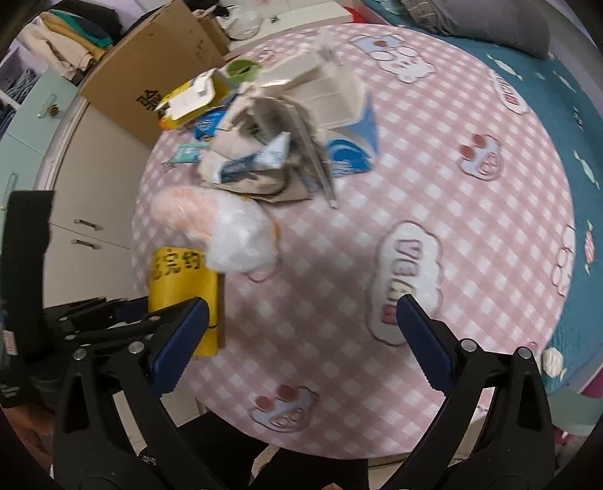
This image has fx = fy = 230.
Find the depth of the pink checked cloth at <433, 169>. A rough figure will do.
Close to 177 millimetres.

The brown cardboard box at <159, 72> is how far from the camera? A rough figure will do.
535 millimetres or so.

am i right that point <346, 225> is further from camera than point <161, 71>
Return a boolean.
False

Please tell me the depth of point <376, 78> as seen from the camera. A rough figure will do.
The camera is 217 millimetres from point <376, 78>.

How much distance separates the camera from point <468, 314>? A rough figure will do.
141 millimetres from the camera.

